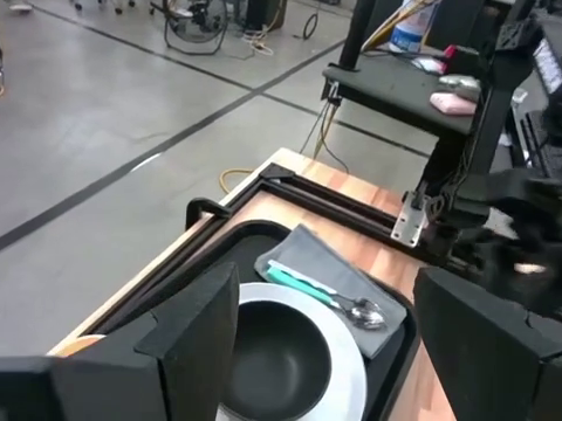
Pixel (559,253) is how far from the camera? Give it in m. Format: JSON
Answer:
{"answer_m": 0.32}
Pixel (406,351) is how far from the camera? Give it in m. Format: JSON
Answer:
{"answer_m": 0.55}
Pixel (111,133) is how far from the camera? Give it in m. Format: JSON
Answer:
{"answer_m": 2.40}
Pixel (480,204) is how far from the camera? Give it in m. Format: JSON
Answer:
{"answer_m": 0.61}
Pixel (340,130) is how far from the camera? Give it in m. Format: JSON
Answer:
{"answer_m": 2.85}
